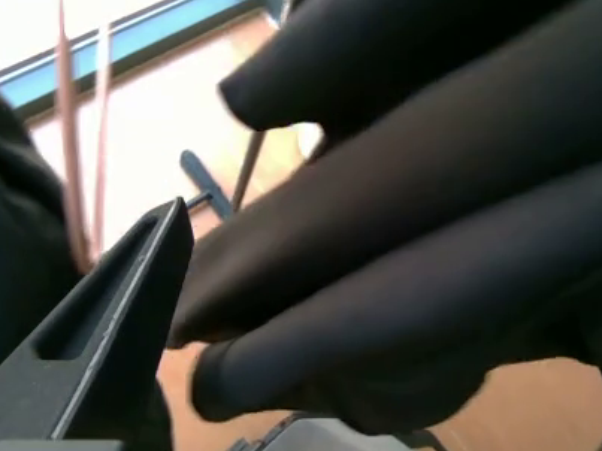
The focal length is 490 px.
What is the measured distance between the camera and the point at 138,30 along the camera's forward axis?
1245 millimetres

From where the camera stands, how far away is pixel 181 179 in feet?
4.01

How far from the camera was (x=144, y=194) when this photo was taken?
119.3 centimetres

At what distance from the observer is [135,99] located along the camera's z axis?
49.27 inches

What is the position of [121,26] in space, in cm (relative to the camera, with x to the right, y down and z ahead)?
(-44.0, -49.3, 124.2)

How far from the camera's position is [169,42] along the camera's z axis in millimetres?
1290

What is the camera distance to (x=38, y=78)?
1146 mm

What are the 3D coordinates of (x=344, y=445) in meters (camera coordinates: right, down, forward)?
(0.080, 0.402, 0.873)

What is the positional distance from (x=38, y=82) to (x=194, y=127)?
35.4 cm

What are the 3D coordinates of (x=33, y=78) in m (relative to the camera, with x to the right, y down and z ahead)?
(-0.600, -0.332, 1.143)

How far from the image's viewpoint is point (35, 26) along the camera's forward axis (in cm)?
111.0

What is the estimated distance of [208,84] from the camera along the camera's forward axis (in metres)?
1.32

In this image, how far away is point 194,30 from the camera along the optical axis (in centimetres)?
131.9
